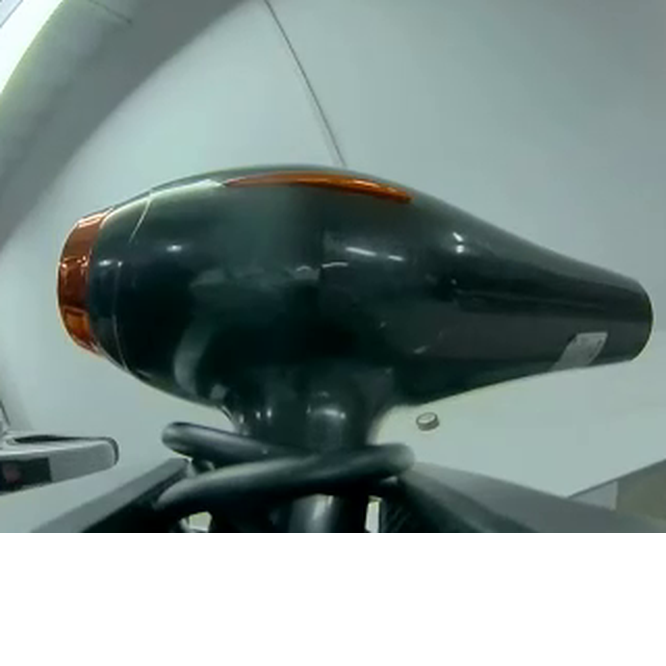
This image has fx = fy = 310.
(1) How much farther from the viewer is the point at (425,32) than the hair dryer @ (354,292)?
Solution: 71.6 centimeters
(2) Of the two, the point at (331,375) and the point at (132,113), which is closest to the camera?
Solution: the point at (331,375)
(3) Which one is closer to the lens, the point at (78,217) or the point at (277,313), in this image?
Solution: the point at (277,313)
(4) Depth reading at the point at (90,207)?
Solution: 118.9 centimeters
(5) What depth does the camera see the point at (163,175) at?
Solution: 106.4 centimeters
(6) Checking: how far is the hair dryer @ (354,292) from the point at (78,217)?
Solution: 167.9 centimeters
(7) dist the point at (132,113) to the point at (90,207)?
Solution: 47.7 centimeters
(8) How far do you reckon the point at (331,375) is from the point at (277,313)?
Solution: 2.7 centimeters
